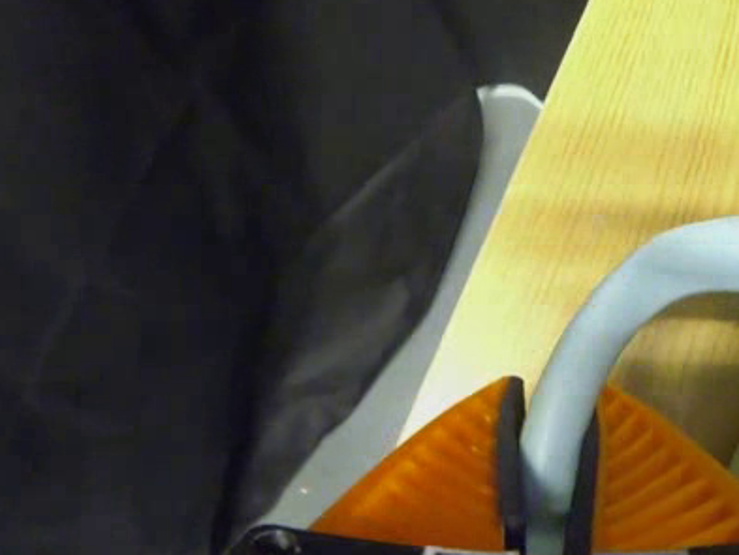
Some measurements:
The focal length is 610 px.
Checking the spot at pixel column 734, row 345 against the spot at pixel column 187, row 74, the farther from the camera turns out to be the spot at pixel column 187, row 74.
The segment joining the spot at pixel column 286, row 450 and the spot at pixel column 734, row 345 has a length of 26 in.
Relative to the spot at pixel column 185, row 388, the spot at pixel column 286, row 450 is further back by 6 in.
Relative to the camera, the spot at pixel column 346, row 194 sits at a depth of 29 in.
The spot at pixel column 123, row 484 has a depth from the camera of 21 in.
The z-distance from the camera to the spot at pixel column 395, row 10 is 24 in.
